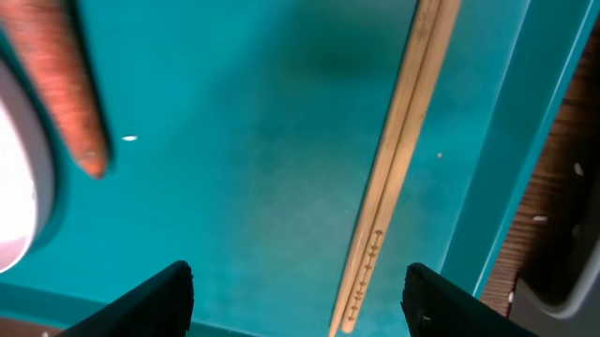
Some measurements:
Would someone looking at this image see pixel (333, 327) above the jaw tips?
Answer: No.
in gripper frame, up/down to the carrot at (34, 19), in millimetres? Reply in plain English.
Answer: Relative to where the jaws point in the wrist view, the carrot at (34, 19) is 75 mm up.
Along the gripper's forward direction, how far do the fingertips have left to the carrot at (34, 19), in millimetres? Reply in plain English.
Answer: Measured along the approach axis, the fingertips are short of the carrot at (34, 19) by 61 mm.
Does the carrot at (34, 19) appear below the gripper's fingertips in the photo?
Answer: No.
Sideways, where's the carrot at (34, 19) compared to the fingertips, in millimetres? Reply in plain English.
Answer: Taken left-right from the claw, the carrot at (34, 19) is located 105 mm to the left.
